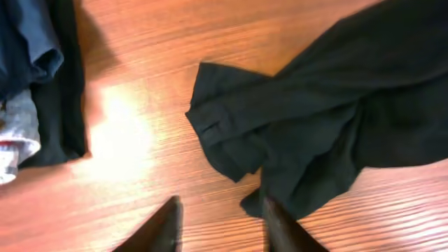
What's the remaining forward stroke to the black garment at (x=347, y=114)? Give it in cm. Looks like 21.8 cm.
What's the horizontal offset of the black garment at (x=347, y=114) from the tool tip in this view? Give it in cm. It's 17.0 cm to the right.
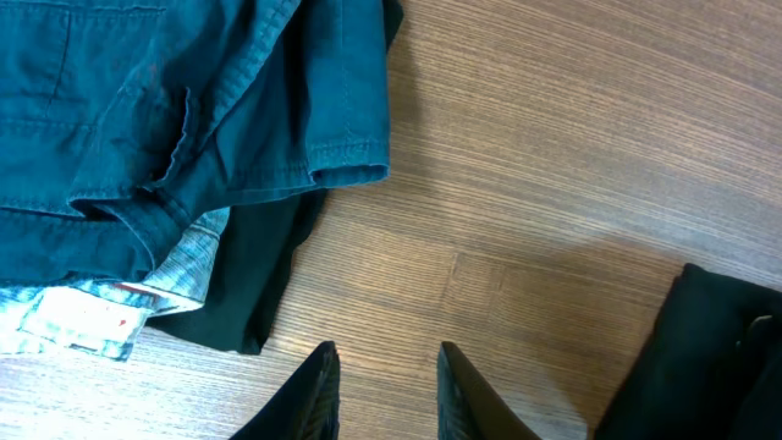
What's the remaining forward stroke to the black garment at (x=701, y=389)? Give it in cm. Looks like 14.4 cm.
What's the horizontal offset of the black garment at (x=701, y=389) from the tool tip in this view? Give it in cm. It's 24.0 cm to the right.
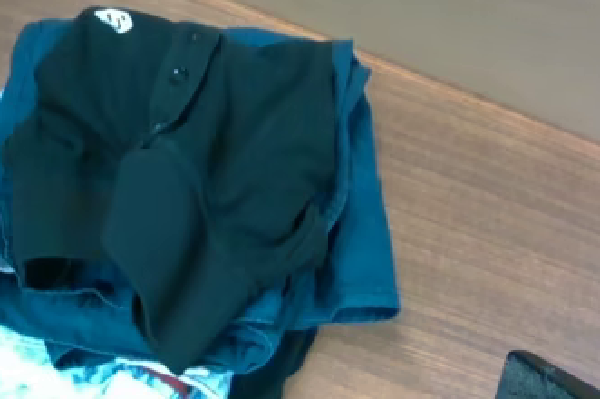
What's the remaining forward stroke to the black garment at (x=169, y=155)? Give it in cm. Looks like 21.3 cm.
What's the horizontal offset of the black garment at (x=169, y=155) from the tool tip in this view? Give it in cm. It's 2.5 cm to the left.
